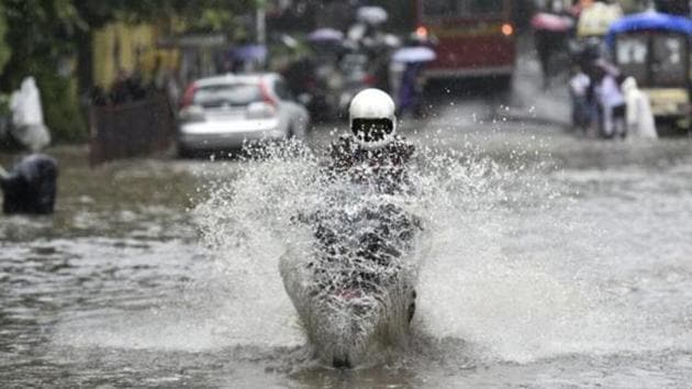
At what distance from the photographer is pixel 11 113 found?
3381 cm

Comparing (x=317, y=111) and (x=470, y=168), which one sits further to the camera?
(x=317, y=111)

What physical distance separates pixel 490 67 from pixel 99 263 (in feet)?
116

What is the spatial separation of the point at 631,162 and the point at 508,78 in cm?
2101

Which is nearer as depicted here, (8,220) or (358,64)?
(8,220)

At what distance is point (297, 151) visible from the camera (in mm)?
13484

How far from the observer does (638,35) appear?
45.1 meters

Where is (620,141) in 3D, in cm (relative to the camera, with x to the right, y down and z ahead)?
(554, -108, 3956)

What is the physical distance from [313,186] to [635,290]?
13.4 ft

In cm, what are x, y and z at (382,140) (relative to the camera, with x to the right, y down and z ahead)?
(21, -31, 1128)

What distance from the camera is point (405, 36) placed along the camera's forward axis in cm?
7075

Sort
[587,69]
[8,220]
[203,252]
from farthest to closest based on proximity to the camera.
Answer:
[587,69]
[8,220]
[203,252]

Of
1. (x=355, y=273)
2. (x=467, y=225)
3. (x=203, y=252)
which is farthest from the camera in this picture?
(x=203, y=252)

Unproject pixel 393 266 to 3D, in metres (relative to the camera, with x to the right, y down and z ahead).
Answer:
(0.26, 0.40, 10.77)

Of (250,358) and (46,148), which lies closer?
(250,358)

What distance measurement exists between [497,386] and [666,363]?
1240 millimetres

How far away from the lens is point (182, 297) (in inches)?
573

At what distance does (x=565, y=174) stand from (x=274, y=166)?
1673cm

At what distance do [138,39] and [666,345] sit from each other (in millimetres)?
43023

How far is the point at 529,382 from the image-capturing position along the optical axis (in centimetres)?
1026

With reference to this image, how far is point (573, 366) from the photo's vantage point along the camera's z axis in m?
10.8

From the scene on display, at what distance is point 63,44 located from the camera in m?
36.0

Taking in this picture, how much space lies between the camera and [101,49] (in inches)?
1898
